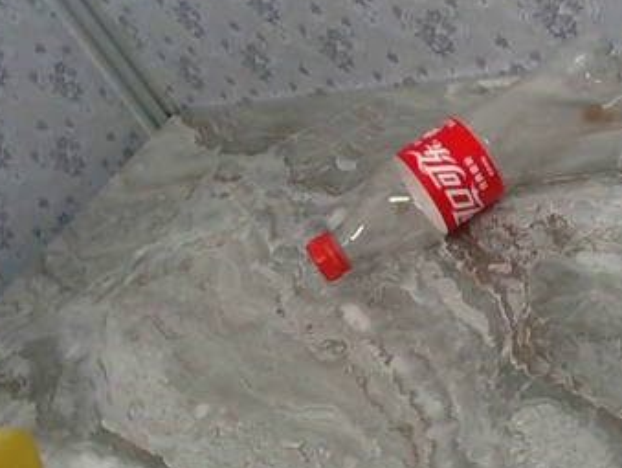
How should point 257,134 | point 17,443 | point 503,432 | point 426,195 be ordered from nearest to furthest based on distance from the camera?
point 17,443 → point 503,432 → point 426,195 → point 257,134

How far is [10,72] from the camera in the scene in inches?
31.72

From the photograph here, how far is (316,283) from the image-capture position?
1.658 feet

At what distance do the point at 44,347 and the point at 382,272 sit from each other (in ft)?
1.023

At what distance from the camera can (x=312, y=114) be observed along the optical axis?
27.59 inches

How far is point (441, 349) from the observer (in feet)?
1.328

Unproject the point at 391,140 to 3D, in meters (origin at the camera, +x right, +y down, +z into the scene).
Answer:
(0.068, -0.079, 0.594)

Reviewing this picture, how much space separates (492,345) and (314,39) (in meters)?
0.420

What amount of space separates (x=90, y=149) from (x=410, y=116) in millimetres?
439

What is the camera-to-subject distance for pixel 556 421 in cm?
33.7

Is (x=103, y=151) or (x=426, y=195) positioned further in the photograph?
(x=103, y=151)

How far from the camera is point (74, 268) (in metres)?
0.705

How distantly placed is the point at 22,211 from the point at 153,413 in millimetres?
419

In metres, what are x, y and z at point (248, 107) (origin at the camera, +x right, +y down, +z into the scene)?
(-0.067, -0.140, 0.792)

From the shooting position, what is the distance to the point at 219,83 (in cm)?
84.1

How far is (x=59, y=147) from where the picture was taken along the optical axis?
849 millimetres

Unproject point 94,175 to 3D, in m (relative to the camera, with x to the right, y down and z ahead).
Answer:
(-0.256, -0.071, 0.883)

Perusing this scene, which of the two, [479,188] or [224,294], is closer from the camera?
[479,188]

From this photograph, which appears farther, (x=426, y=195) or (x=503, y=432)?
(x=426, y=195)

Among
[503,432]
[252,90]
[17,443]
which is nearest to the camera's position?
[17,443]

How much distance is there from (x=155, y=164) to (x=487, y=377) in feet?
1.703

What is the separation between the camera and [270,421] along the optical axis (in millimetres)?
433

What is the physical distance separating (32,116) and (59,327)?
0.297 meters
